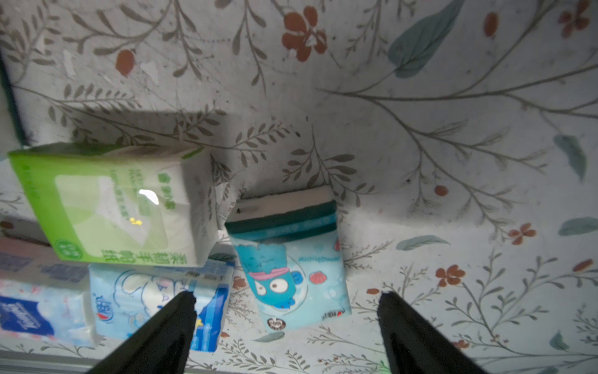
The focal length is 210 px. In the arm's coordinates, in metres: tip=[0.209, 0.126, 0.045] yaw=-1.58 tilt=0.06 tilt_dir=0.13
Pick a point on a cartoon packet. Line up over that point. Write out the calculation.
Cartoon packet: at (291, 271)
Spot straight below the gripper: (291, 279)
Error right in the picture ≈ 0.000 m
Error up in the picture ≈ 0.004 m
Picture right, in the arm's axes = (cos(yaw), sin(yaw)) = (cos(-1.58), sin(-1.58)) = (-0.009, -1.000)
Picture up, in the arm's axes = (-sin(yaw), cos(yaw)) = (1.000, -0.009)
Move = error right × picture right + error up × picture up = 0.000 × (-0.009, -1.000) + 0.004 × (1.000, -0.009) = (0.004, 0.000) m
New position = tip + move = (0.209, 0.126) + (0.004, 0.000) = (0.213, 0.126) m
Length of the move = √(0.004² + 0.000²) = 0.004 m
Lined up to begin with (within 0.02 m)? 0.004 < 0.02, so yes
